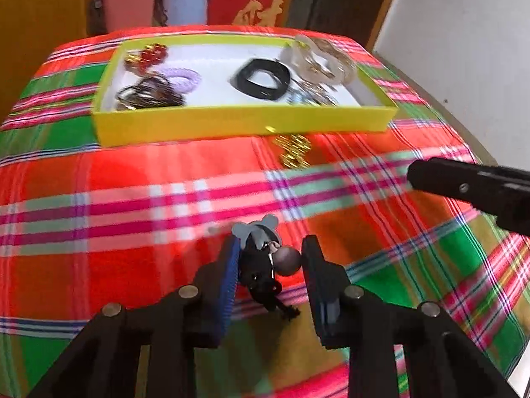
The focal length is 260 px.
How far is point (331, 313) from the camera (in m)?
0.07
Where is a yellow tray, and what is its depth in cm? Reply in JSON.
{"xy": [242, 125], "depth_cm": 20.0}
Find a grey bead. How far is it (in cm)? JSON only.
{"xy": [287, 261], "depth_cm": 11.3}
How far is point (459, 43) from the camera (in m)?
1.24
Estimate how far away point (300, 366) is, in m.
0.11
